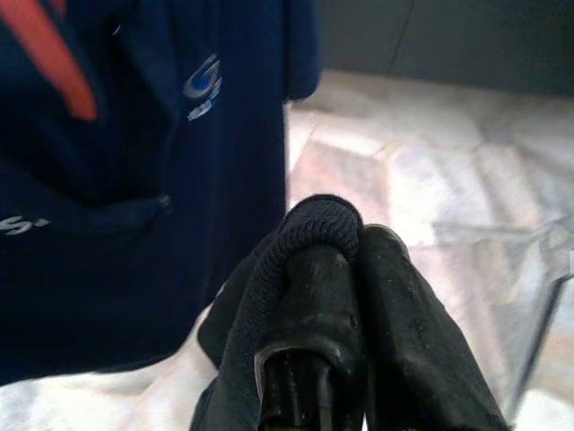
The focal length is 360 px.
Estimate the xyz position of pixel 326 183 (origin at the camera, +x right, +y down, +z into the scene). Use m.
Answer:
(0.101, -0.068, 0.954)

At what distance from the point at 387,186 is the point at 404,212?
0.275ft

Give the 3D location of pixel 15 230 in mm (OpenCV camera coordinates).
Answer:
(-160, 12, 212)

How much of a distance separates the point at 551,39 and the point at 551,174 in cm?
35.3

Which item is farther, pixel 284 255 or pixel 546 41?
pixel 546 41

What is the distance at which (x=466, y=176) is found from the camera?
98.6cm

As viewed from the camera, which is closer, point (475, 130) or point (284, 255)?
point (284, 255)

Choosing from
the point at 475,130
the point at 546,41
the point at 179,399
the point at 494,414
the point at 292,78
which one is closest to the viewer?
the point at 494,414

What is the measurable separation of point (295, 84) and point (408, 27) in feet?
2.465

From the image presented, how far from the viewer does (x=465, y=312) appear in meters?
0.830

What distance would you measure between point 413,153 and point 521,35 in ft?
1.201

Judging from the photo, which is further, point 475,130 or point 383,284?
point 475,130

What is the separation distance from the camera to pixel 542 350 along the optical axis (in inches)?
31.71

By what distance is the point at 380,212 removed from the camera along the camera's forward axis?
923 millimetres

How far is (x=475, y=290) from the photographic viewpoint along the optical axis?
0.852 metres

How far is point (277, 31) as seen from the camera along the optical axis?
29.9 cm

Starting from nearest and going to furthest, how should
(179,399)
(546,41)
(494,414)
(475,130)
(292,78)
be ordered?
(494,414) → (292,78) → (179,399) → (546,41) → (475,130)

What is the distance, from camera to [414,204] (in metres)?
0.939

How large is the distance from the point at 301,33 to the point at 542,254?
895 millimetres

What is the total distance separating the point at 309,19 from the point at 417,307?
307 millimetres

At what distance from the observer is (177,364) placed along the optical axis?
2.406ft

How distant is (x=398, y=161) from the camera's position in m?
1.000

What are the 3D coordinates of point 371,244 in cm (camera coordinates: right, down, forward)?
(1.9, 0.8, 8.1)
